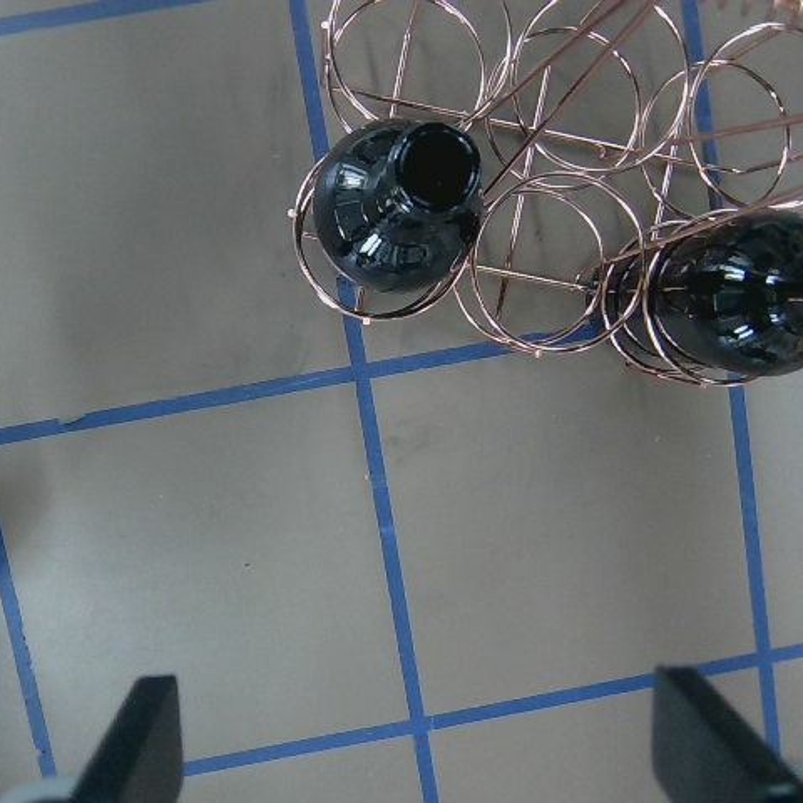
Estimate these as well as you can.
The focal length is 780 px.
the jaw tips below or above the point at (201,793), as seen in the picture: Above.
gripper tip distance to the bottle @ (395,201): 13.9 centimetres.
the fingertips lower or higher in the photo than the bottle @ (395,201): Lower.
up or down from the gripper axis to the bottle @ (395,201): Up.
